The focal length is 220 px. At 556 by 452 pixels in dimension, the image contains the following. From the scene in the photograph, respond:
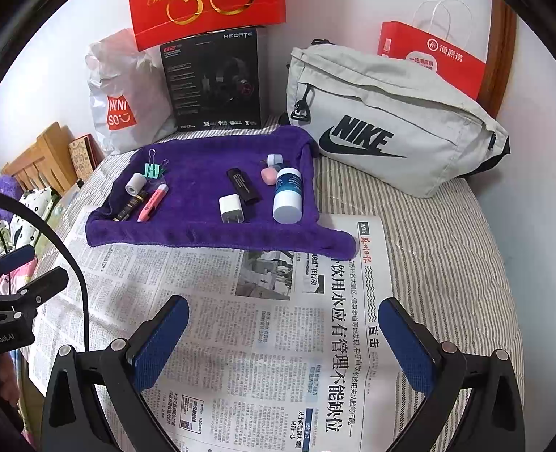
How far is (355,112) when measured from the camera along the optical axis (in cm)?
29.4

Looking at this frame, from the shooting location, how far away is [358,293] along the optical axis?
0.225 metres

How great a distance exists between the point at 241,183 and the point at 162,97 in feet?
1.062

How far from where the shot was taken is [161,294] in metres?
0.229

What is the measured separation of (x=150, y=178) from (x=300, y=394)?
0.409 metres

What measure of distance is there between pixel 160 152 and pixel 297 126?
0.271m

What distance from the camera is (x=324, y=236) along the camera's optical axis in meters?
0.238

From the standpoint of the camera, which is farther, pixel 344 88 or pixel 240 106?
pixel 240 106

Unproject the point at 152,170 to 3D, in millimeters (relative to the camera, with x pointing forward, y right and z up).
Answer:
(358, -234, 104)

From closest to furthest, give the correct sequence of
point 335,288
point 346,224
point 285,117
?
1. point 335,288
2. point 346,224
3. point 285,117

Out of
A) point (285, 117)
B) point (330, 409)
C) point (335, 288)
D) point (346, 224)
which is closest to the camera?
point (330, 409)

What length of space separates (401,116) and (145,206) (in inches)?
16.09

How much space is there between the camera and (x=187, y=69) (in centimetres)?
35.1

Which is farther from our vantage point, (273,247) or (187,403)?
(273,247)

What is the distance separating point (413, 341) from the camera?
0.217 feet

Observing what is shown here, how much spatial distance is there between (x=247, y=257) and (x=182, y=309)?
0.166m

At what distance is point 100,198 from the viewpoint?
0.352m

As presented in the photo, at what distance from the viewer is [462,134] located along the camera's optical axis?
8.52 inches

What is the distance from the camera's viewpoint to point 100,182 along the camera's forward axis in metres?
0.388

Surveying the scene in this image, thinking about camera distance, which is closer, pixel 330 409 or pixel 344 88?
pixel 330 409

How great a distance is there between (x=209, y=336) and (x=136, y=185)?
0.921 feet

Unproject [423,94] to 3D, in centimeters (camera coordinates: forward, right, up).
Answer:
(22.9, 20.8, 19.2)

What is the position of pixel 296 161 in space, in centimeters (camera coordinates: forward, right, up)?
(35.3, 3.0, 10.5)
